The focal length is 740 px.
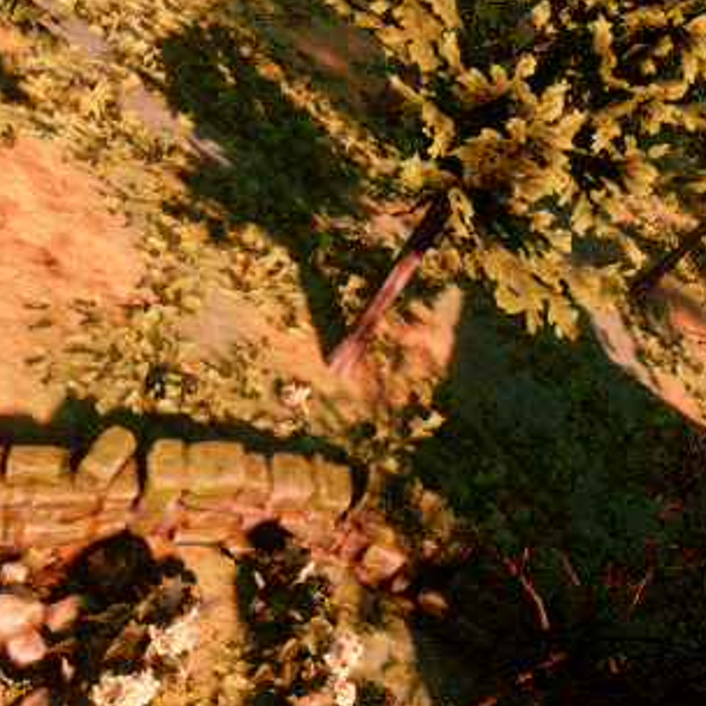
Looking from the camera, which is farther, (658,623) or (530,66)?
(658,623)

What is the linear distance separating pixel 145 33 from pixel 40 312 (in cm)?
845

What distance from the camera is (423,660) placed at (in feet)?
24.8

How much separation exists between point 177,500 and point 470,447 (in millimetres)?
4716

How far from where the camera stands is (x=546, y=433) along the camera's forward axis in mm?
11377

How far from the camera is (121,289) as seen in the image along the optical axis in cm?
916

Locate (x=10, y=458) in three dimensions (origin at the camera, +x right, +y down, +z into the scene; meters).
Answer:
(-2.51, 0.79, 5.80)

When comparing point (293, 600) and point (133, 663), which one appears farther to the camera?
point (293, 600)

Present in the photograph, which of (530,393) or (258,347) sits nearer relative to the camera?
(258,347)

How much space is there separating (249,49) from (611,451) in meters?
12.2

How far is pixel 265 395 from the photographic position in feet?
29.3

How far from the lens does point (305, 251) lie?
1163 cm

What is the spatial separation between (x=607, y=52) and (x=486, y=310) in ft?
23.5

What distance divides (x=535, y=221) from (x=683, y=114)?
169 centimetres

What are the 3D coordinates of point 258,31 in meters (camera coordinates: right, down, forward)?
(-2.29, -8.22, 19.44)

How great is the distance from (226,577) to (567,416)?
6.81 meters

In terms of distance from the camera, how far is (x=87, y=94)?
1117 centimetres

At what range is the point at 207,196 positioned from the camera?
37.2 feet

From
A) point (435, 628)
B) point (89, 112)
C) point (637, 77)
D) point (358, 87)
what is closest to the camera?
point (637, 77)

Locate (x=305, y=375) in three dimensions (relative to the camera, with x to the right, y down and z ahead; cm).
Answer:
(-56, 29, 960)

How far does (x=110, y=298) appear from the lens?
29.4 feet

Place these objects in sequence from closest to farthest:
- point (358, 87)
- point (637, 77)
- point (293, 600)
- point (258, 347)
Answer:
point (637, 77)
point (293, 600)
point (258, 347)
point (358, 87)

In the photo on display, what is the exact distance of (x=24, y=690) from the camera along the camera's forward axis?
5.54m
